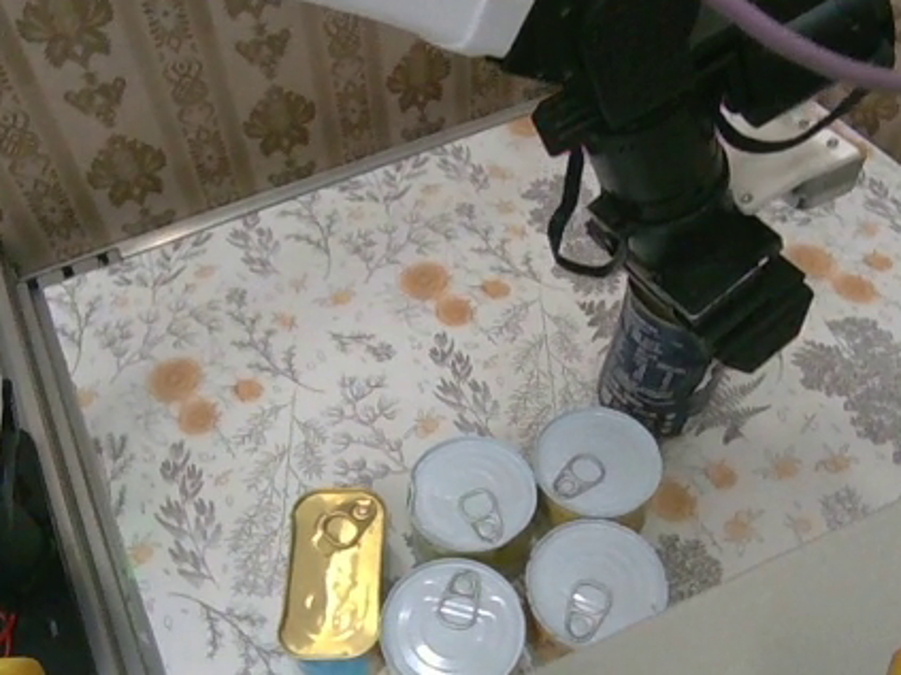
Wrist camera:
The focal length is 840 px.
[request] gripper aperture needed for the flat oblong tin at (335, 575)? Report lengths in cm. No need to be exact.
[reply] about 5 cm
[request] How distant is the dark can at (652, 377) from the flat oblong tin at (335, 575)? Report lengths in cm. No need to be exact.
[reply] about 22 cm
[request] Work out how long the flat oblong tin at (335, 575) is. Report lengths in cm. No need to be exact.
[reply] about 10 cm
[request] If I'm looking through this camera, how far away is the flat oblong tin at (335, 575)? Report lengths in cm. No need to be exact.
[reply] about 46 cm
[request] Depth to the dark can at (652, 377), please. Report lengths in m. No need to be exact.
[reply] about 0.49 m
